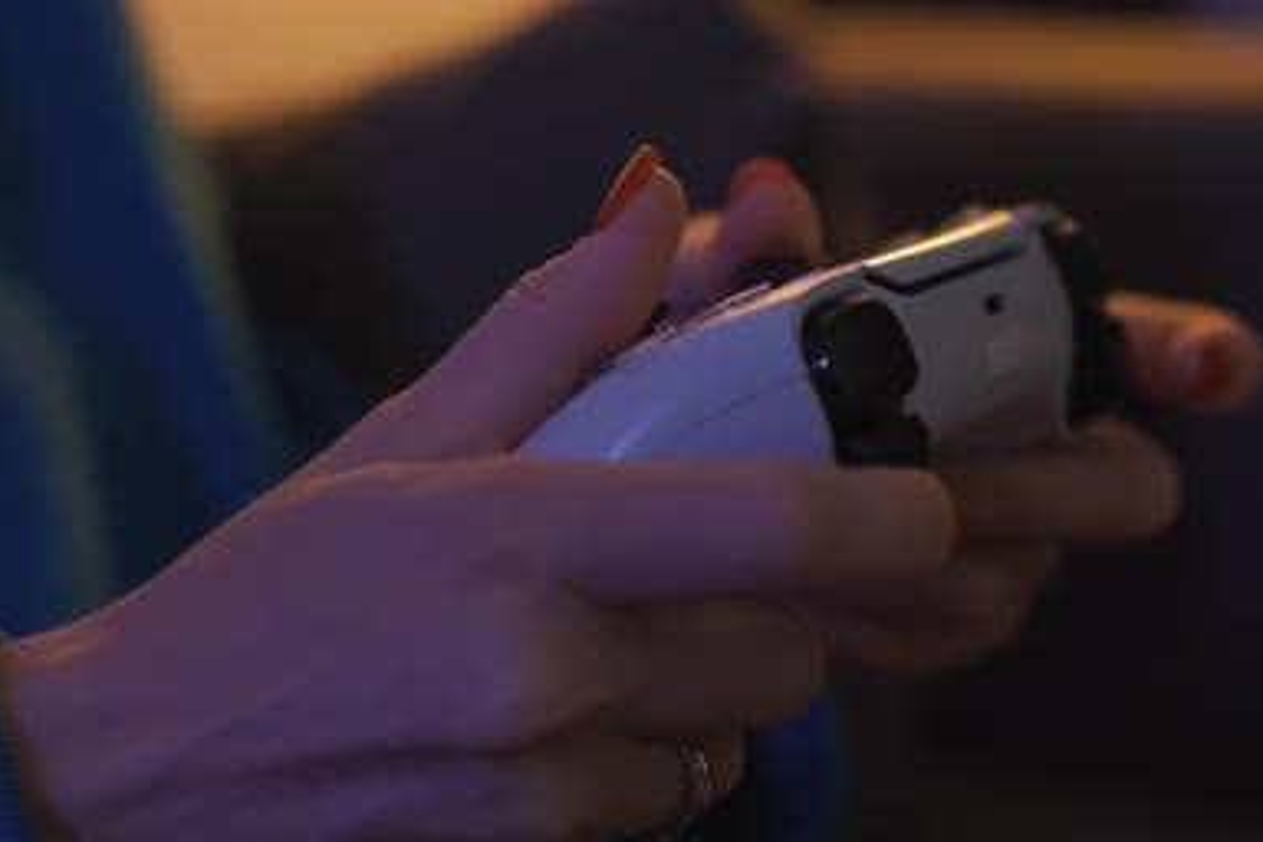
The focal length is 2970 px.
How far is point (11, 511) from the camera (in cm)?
65.1
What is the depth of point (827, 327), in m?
0.513
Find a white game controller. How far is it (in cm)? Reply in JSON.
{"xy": [869, 356], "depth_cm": 51.7}
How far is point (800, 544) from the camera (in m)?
0.467
